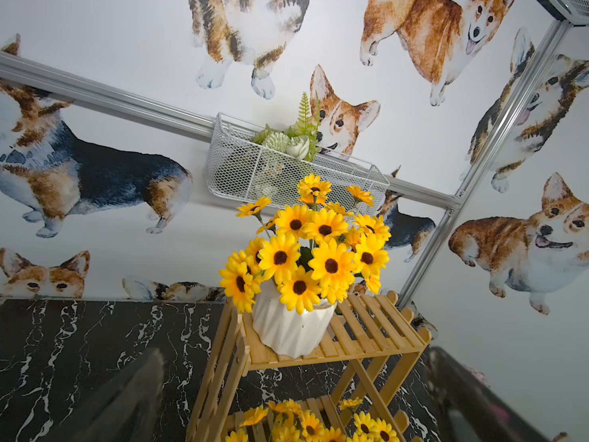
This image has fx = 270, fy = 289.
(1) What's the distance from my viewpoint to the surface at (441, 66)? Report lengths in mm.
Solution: Looks like 652 mm.
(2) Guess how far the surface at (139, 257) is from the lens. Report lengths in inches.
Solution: 24.2 in, roughly.
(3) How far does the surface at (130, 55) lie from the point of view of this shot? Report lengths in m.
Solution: Somewhere near 0.444 m.
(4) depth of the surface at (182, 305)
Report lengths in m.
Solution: The depth is 0.668 m.
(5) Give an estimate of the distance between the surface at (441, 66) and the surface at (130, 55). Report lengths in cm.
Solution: Roughly 68.1 cm.
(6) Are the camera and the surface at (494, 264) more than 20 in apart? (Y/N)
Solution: Y
